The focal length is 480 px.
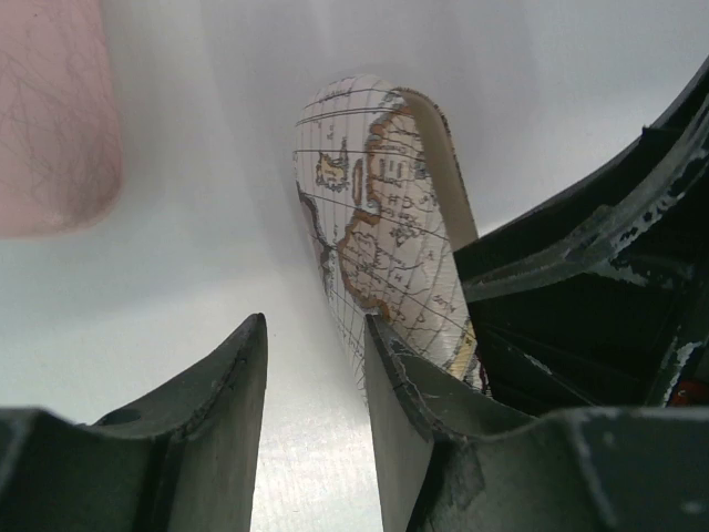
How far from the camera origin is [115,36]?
17.8 cm

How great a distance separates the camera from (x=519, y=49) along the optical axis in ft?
0.768

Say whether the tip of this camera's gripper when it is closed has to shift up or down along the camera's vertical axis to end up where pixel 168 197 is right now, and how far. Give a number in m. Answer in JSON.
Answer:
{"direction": "up", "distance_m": 0.046}

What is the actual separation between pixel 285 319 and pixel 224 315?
26 millimetres

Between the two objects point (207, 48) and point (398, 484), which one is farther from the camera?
point (207, 48)

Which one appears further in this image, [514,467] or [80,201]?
[80,201]

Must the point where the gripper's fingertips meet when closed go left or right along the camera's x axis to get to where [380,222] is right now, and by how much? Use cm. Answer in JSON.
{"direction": "right", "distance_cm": 2.0}

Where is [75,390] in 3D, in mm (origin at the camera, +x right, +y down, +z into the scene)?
(-110, 49, 180)

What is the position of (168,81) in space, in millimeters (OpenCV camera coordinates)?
(-74, -73, 185)

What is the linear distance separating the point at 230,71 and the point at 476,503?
0.610 ft

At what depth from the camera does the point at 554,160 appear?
24.4 centimetres

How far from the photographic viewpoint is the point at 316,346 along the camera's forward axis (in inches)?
8.28

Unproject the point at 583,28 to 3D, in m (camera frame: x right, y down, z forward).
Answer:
(0.113, -0.118, 0.245)

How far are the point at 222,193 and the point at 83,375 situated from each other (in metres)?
0.091

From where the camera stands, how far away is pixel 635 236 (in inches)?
4.02

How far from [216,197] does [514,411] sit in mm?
151

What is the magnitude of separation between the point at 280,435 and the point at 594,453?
191 millimetres

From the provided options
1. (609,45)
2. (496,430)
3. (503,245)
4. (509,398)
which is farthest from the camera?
(609,45)

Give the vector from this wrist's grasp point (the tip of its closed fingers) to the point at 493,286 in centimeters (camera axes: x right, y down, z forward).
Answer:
(5.2, -1.3, -0.8)

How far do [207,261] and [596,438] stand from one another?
178 millimetres

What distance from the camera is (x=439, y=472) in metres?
0.056

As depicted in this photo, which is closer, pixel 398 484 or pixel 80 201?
pixel 398 484

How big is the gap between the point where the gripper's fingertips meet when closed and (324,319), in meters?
0.062

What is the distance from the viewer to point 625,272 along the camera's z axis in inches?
4.30

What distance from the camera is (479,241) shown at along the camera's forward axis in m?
0.183

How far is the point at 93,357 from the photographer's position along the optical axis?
18.1 cm

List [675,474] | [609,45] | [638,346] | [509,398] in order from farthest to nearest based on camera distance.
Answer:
[609,45], [509,398], [638,346], [675,474]
